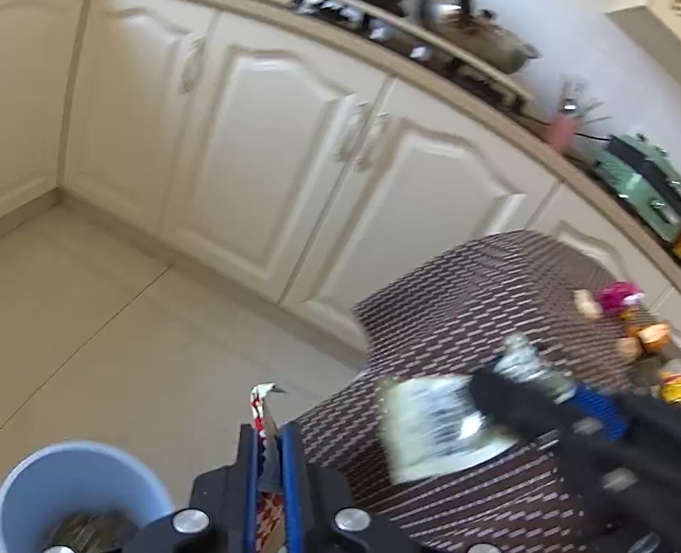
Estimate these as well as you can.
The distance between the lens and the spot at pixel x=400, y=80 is 80.7 centimeters.
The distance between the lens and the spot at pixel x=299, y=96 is 87.6 centimeters.
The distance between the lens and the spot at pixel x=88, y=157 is 107.2 centimeters.
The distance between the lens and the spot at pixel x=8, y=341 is 75.7 centimeters.
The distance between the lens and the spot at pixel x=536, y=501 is 22.4 centimeters.
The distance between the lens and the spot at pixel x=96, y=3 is 82.5 centimeters.
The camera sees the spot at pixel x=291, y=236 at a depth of 105.0 centimeters.
